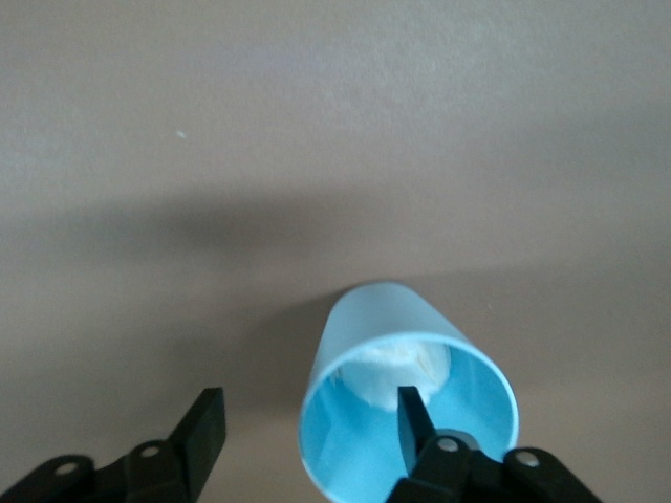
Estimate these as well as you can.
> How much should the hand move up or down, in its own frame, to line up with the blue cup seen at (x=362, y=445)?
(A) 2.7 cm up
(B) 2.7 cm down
B
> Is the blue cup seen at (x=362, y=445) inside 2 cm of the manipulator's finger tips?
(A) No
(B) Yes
A
